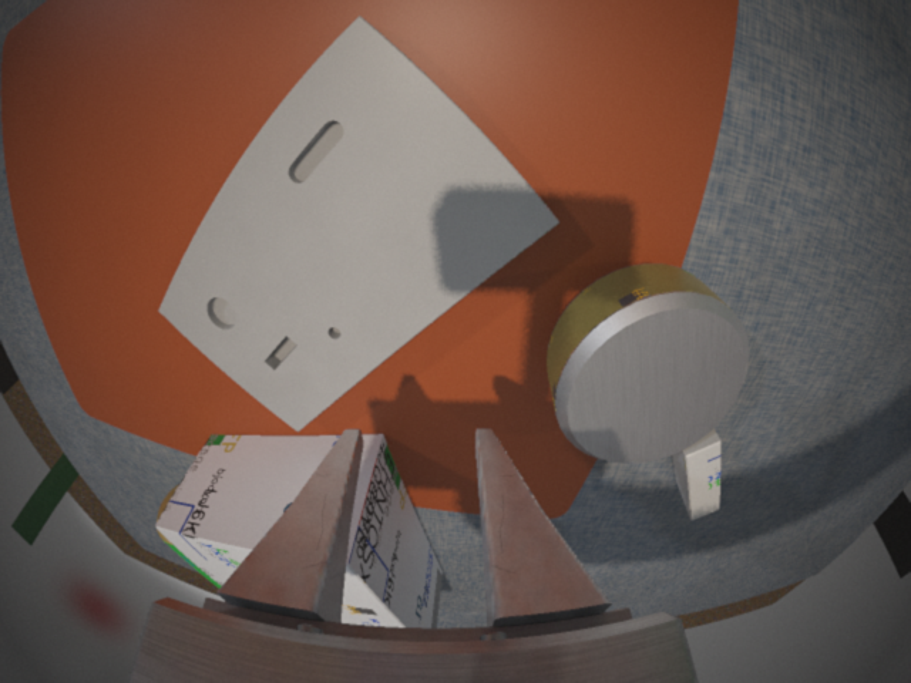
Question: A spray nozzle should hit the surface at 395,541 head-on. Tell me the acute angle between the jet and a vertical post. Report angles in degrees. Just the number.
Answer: 90

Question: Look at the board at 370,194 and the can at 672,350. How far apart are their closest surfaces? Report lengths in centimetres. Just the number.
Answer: 3.0

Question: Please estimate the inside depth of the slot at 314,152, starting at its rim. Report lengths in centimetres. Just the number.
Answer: 0.4

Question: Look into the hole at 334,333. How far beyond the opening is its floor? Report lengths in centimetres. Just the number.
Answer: 0.5

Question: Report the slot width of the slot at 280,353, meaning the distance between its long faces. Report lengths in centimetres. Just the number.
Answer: 0.7

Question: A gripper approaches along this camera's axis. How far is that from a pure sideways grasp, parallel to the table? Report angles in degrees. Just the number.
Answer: 58

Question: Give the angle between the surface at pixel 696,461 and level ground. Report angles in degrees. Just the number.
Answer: 1

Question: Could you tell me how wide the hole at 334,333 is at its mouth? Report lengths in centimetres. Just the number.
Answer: 0.6

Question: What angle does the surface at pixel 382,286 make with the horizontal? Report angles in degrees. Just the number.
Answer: 0

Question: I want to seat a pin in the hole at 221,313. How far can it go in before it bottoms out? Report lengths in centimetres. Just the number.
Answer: 0.5

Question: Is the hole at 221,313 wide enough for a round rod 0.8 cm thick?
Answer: Yes

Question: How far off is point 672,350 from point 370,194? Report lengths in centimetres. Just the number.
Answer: 11.8

